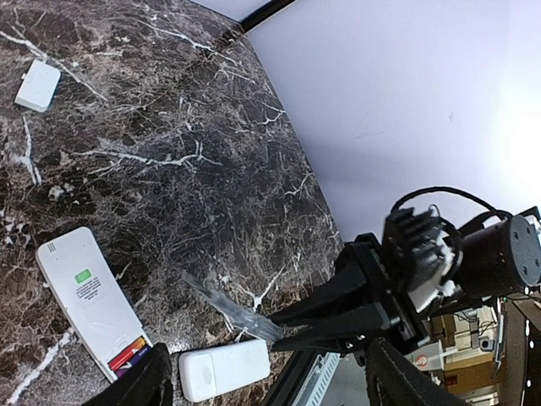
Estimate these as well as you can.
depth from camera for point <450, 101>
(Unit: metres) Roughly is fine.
~0.60 m
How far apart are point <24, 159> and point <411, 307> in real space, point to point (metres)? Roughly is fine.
~0.34 m
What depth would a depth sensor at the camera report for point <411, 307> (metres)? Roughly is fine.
~0.18 m
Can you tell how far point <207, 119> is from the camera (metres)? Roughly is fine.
~0.44 m
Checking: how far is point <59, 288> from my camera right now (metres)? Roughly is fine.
~0.18 m
